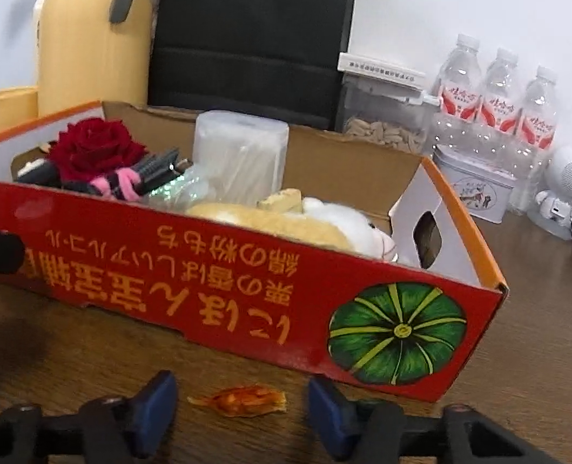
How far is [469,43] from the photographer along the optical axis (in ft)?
1.55

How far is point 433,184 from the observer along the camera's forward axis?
292 mm

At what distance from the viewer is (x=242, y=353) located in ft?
0.60

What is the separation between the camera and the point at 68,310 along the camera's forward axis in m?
0.19

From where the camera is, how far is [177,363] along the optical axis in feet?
0.57

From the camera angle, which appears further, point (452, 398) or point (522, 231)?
point (522, 231)

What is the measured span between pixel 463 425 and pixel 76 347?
0.17 meters

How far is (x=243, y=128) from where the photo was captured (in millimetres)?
267

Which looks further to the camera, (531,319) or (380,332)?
(531,319)

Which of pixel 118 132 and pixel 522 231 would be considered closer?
pixel 118 132

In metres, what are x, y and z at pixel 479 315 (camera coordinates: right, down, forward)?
(0.081, 0.032, 0.151)

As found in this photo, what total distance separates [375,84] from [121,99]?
0.28 metres

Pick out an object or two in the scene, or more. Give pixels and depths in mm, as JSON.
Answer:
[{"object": "orange wrapped candy", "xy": [242, 400], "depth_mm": 147}]

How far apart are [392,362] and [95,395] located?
0.431ft

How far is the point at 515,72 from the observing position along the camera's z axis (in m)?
0.48

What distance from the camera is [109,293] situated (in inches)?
7.08

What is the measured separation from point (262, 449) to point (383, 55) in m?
0.55

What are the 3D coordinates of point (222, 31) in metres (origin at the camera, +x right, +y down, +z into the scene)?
(-0.075, -0.263, 0.471)
